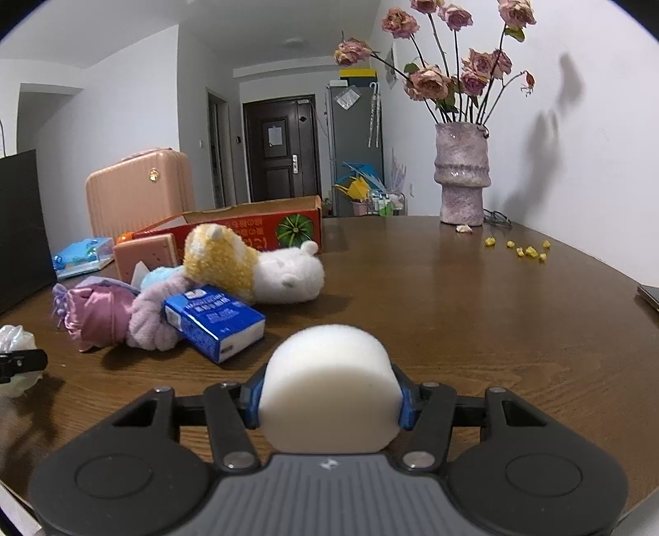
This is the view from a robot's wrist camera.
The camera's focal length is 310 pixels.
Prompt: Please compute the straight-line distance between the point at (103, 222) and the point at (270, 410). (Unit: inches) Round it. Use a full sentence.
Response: The point at (270, 410) lies at a distance from the point at (103, 222) of about 33 inches.

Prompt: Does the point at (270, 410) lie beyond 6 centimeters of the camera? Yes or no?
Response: Yes.

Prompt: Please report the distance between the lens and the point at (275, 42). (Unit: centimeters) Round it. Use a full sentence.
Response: The point at (275, 42) is at a depth of 283 centimeters.

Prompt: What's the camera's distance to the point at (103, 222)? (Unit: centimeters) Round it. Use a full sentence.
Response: The point at (103, 222) lies at roughly 64 centimeters from the camera.

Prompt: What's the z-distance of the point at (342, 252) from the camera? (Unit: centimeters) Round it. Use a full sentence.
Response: In camera coordinates, the point at (342, 252) has a depth of 47 centimeters.

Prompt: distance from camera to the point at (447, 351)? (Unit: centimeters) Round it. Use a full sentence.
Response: From the lens, the point at (447, 351) is about 22 centimeters away.

